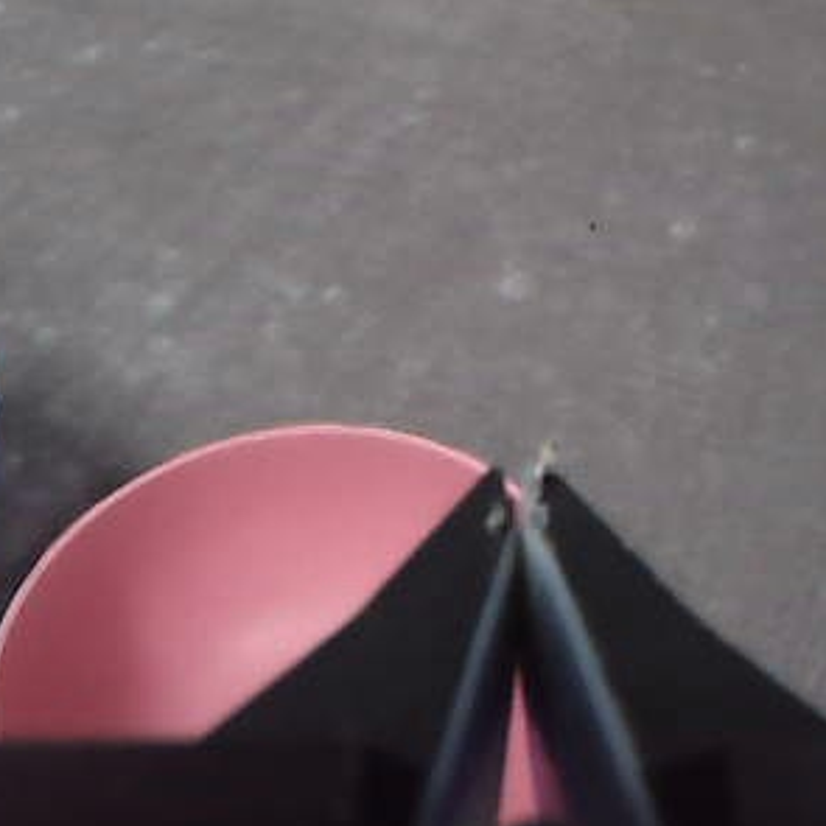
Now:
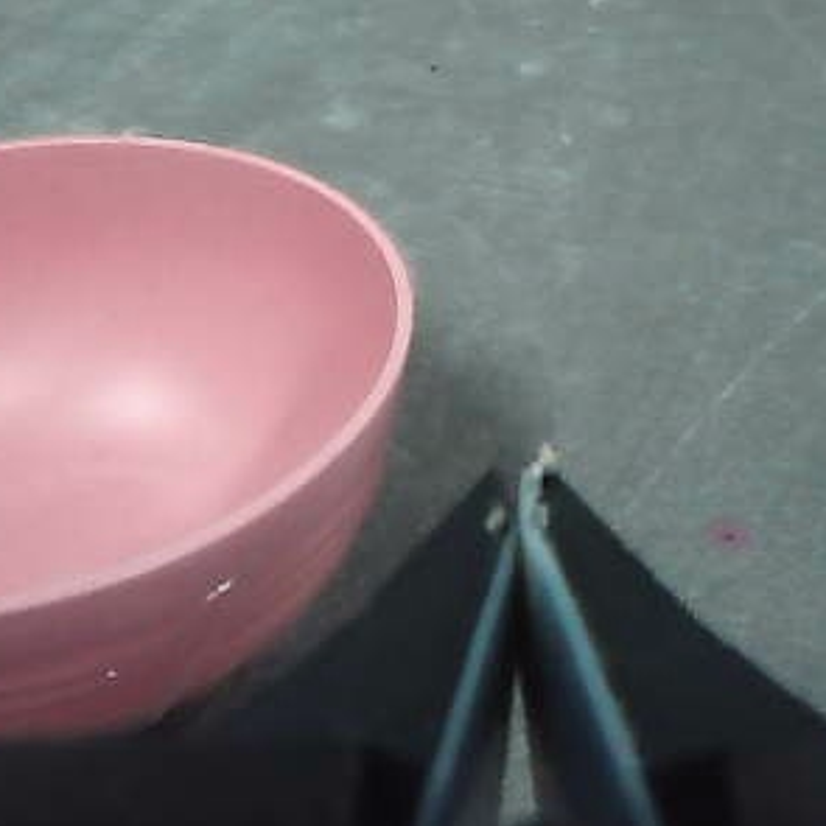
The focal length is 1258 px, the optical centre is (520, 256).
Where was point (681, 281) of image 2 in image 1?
[811, 503]
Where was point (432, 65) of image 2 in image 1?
[592, 223]
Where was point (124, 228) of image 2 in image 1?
[361, 495]
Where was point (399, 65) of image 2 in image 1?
[562, 221]
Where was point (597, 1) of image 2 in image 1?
[744, 144]
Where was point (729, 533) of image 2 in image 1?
out of view
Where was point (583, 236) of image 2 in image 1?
[726, 443]
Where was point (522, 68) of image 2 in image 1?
[674, 229]
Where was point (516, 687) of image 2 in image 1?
on the gripper
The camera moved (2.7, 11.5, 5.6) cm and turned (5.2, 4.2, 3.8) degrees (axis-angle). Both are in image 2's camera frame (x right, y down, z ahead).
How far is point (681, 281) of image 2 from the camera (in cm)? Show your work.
Match in image 1: (811, 503)
Lens distortion: small
With the camera's turn undone = (811, 503) rotated by (-5.2, -4.2, -3.8) degrees = (740, 602)
Shift in y = 602 - 281 = 321 px
Pixels from centre = 602 - 256 = 346 px
Depth = (focal length * move down - pixels from centre * move ahead) / shift = (1258 * 11.5 - 346 * 5.6) / 321 = (14467 - 1937.6) / 321 = 12529.4 / 321 = 39.0 cm
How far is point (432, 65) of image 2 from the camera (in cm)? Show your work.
Match in image 1: (592, 223)
Lens distortion: small
With the camera's turn undone = (592, 223) rotated by (-5.2, -4.2, -3.8) degrees = (501, 336)
Shift in y = 336 - 65 = 271 px
Pixels from centre = 336 - 256 = 80 px
Depth = (focal length * move down - pixels from centre * move ahead) / shift = (1258 * 11.5 - 80 * 5.6) / 271 = (14467 - 448) / 271 = 14019 / 271 = 51.7 cm
